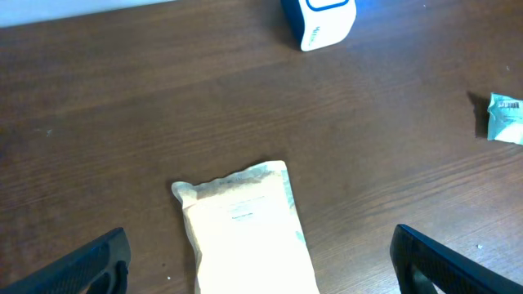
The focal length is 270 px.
1. Tell me the sideways distance I'd have to cover to line up with the packet at column 242, row 221. Report lengths in mm. No need to be exact. Reply in plain English.
24 mm to the left to line up with the packet at column 242, row 221.
2. Forward distance along the gripper's axis, fingertips to the packet at column 242, row 221? Report lengths in mm. No need to be exact. Tell me briefly.
About 182 mm along the axis.
